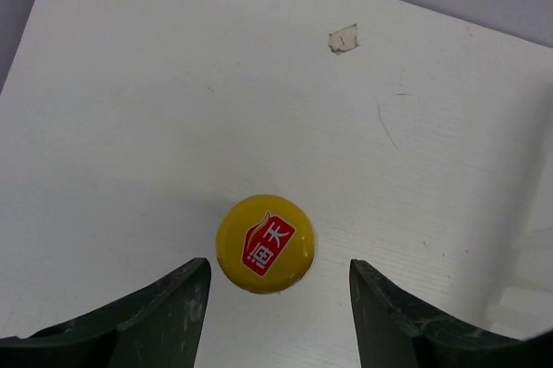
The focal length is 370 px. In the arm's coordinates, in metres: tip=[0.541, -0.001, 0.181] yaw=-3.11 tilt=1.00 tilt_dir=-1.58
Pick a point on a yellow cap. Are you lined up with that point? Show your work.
Yellow cap: at (265, 243)
Where the gripper would land if lowered straight down: (277, 267)
Offset right in the image: about -0.005 m
Offset up in the image: about 0.008 m
Image right, in the arm's axes = (cos(yaw), sin(yaw)) = (cos(-3.11), sin(-3.11)) = (-1.000, -0.032)
Image up, in the arm's axes = (-sin(yaw), cos(yaw)) = (0.032, -1.000)
Move = offset right * image right + offset up * image up = -0.005 * (-1.000, -0.032) + 0.008 * (0.032, -1.000) = (0.005, -0.008) m
Target = tip + move = (0.541, -0.001) + (0.005, -0.008) = (0.546, -0.009) m
Distance to move = sqrt(0.005^2 + (-0.008)^2) = 0.009 m
Lined up (within 0.02 m)? 0.009 < 0.02, so yes
